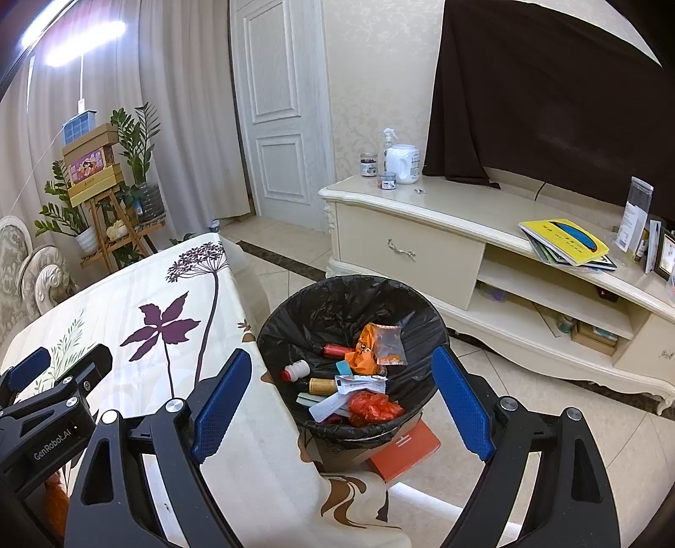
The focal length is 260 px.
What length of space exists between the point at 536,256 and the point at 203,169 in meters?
2.22

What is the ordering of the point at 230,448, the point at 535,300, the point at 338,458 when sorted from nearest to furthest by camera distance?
the point at 230,448
the point at 338,458
the point at 535,300

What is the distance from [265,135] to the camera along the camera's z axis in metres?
1.72

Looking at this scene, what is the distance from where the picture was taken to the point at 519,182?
937 mm

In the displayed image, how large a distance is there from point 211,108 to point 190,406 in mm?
2298

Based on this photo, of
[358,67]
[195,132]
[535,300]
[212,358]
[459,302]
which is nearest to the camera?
[212,358]

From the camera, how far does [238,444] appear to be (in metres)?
0.17

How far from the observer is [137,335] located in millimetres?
265

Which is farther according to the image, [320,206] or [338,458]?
[320,206]

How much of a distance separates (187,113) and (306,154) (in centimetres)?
104.9

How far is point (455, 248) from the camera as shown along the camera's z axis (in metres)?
0.77

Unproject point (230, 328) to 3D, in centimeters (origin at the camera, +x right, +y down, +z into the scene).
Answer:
(-12.3, 5.0, 26.9)

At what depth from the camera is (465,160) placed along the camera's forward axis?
95.8 centimetres

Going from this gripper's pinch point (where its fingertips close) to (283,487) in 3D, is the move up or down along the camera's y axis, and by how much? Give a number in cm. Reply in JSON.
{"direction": "down", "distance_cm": 11.0}

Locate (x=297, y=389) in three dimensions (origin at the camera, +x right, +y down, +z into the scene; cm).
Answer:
(-6.4, 15.7, 35.6)

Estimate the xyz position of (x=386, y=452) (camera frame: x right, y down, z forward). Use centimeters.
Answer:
(11.1, 40.8, 51.8)

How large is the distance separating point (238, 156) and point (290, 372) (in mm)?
2127

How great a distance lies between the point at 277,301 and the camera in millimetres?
1292

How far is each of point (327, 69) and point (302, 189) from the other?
901mm

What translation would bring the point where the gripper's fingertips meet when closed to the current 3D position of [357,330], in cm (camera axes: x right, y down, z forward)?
(3.1, 5.2, 34.9)

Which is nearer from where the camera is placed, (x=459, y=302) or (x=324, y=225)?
(x=459, y=302)

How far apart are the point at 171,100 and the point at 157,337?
6.680 ft

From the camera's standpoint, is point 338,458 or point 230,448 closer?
point 230,448

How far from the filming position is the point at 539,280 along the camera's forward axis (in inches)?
28.72

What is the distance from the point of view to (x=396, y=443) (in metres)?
0.54

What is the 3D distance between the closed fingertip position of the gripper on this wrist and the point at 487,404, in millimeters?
77

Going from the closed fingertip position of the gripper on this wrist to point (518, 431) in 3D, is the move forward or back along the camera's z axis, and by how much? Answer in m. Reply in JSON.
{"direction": "back", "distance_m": 0.076}
